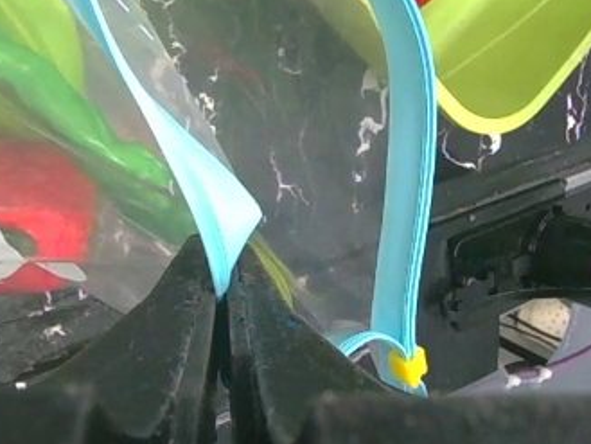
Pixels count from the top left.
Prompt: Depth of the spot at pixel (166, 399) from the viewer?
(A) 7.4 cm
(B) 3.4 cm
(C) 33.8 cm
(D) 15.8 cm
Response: (A)

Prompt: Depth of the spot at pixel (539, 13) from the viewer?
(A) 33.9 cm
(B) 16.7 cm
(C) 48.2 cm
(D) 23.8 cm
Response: (C)

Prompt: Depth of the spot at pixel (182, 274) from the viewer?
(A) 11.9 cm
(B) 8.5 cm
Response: (A)

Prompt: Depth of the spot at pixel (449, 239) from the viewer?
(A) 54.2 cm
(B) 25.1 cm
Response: (A)

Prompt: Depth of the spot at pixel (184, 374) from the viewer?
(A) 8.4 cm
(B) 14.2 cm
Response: (A)

